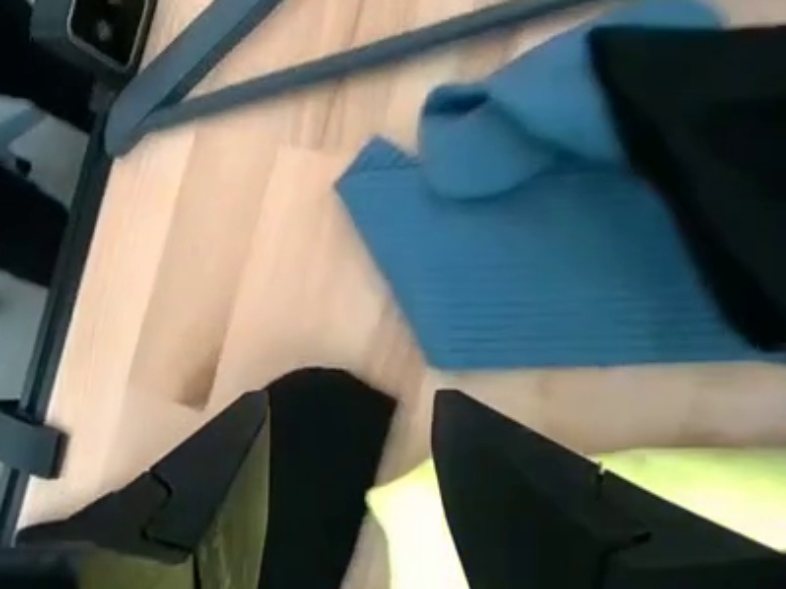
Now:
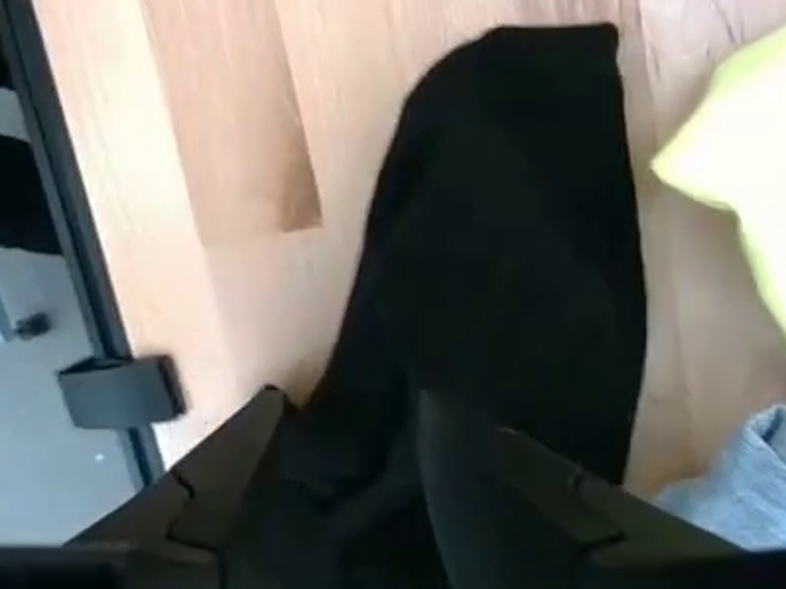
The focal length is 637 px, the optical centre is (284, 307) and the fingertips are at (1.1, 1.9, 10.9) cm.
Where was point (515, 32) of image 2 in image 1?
[348, 378]
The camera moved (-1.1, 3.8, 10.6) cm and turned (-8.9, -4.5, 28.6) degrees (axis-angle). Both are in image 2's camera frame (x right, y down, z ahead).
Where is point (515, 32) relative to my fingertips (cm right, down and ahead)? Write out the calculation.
Same point in image 1: (348, 378)
Lens distortion: small
With the camera's turn undone = (348, 378) rotated by (8.9, 4.5, -28.6) degrees = (399, 231)
Disparity in y = 231 - 32 = 199 px
Pixels from centre = 231 - 307 = -76 px
Depth = (focal length × move down - pixels from centre × move ahead) / disparity = (637 × 3.8 - (-76) × 10.6) / 199 = (2420.6 - (-805.6)) / 199 = 3226.2 / 199 = 16.2 cm
Right of the camera = (x - centre x) × depth / focal length = (515 - 284) × 16.2 / 637 = 5.9 cm
Down from the camera = (y - centre y) × depth / focal length = (32 - 307) × 16.2 / 637 = -7.0 cm
From the fingertips = (right, down, depth) - fingertips = (5.9, -7.0, 16.2) - (1.1, 1.9, 10.9) = (4.8, -8.9, 5.3) cm
Is that point where the fingertips would close? no
